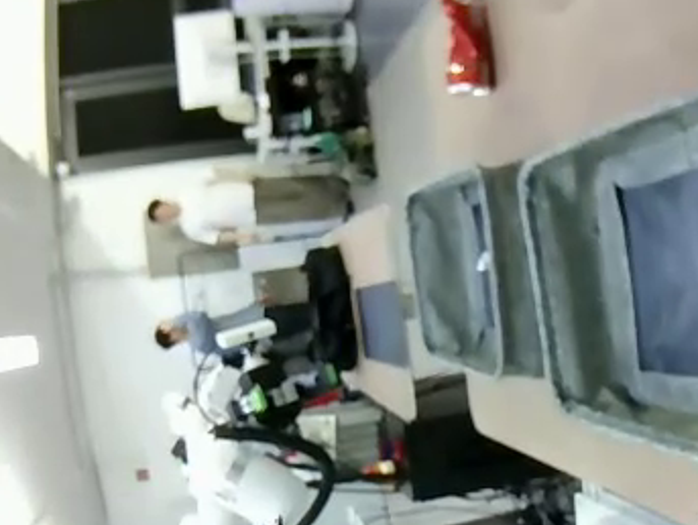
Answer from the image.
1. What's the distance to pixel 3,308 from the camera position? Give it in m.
Approx. 4.149 metres.
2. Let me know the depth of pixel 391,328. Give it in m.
Approx. 2.029 metres.
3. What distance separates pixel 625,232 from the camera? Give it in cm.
Approx. 60.1 centimetres.
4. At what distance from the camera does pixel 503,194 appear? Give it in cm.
Approx. 71.0 centimetres.
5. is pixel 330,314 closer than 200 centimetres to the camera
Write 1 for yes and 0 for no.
0
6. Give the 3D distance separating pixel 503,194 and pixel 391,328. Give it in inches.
Approx. 52.9 inches.
